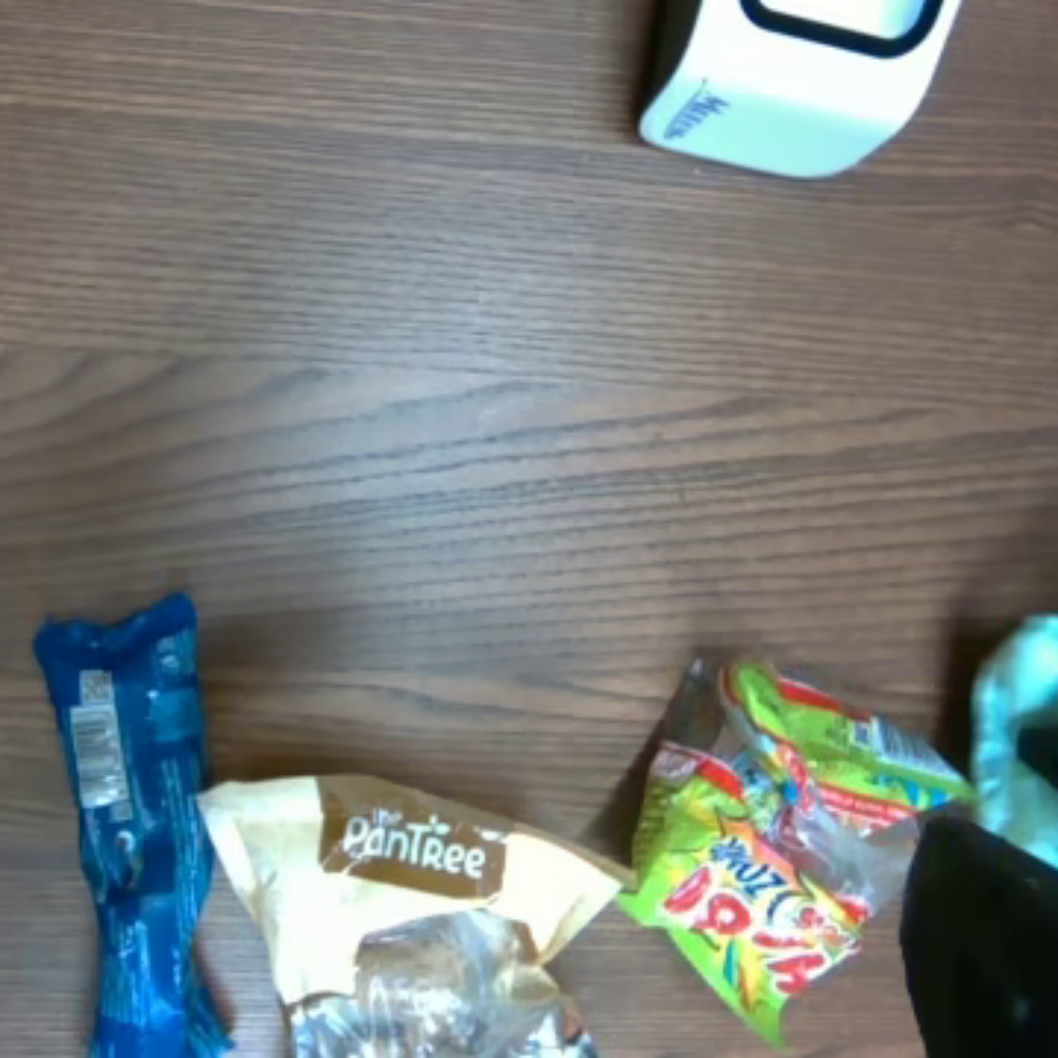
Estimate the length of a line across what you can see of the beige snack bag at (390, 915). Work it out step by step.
Real size ≈ 12.6 cm
Endpoints: (254, 915), (595, 915)
Size in the image = 595 - 254 = 341 px
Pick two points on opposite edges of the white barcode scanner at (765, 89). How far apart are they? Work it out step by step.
Real size ≈ 9.3 cm
Endpoints: (653, 89), (924, 89)
Size in the image = 924 - 653 = 271 px
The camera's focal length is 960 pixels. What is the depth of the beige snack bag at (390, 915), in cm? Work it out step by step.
Distance = focal length · real size / size in the image = 960 · 12.6 / 341 = 35.5 cm
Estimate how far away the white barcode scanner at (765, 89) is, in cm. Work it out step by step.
Distance = focal length · real size / size in the image = 960 · 9.3 / 271 = 32.9 cm
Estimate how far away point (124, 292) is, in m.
0.363
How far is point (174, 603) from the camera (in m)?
0.363
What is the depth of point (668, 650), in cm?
39.9
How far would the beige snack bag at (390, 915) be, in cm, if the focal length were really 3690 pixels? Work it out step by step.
Distance = focal length · real size / size in the image = 3690 · 12.6 / 341 = 136.3 cm
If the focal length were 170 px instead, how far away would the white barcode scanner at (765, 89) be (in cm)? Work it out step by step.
Distance = focal length · real size / size in the image = 170 · 9.3 / 271 = 5.8 cm
